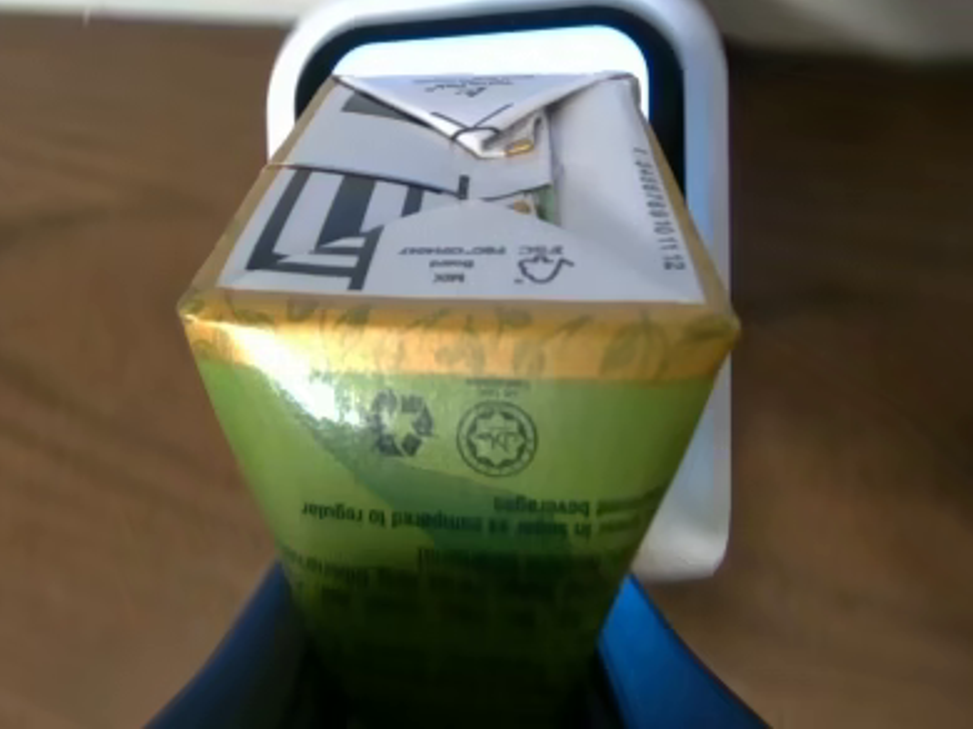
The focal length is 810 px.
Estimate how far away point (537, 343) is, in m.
0.051
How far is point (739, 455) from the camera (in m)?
0.201
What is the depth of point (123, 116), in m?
0.273
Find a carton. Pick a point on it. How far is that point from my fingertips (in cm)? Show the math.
Where the fingertips would meet: pixel (425, 573), depth ≈ 9.5 cm
Carton: pixel (465, 328), depth ≈ 5.1 cm
Forward = object depth − fingertip depth = 5.1 − 9.5 = -4.4 cm
Right of the fingertips ≈ 0.3 cm
Down from the fingertips ≈ -3.2 cm
Total distance = √(forward² + right² + down²) = √((-4.4)² + 0.3² + (-3.2)²) = 5.4 cm
